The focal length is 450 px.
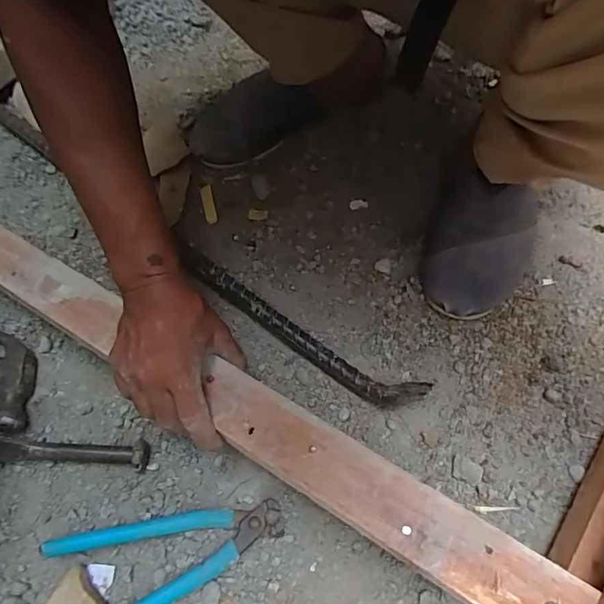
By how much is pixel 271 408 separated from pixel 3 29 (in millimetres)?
337

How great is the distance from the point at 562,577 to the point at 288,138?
0.56 m

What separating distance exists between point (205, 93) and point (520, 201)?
0.45 metres

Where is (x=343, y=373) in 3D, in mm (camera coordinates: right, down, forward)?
(42, 76, 456)

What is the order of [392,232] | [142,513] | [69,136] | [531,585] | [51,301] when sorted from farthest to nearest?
[392,232], [51,301], [142,513], [69,136], [531,585]

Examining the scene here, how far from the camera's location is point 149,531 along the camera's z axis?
394 mm

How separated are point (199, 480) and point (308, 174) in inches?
15.85

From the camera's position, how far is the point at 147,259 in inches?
15.00

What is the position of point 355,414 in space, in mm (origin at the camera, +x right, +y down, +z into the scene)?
(54, 117, 448)

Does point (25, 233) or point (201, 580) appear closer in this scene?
point (201, 580)

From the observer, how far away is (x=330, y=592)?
37.0cm

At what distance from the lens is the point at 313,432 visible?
36.7 centimetres

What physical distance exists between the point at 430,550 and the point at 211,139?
54.2 cm

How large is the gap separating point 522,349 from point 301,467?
282 mm

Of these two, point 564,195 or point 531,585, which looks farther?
point 564,195

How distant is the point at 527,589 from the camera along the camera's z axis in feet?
0.97

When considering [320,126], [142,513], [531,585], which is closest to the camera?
[531,585]

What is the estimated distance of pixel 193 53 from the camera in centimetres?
73.3

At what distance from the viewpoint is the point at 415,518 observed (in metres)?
0.33

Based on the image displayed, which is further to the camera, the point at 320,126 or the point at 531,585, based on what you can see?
the point at 320,126

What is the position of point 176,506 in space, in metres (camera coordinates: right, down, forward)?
(-0.123, 0.201, 0.414)

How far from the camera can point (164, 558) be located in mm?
391

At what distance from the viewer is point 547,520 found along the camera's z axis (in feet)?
1.30
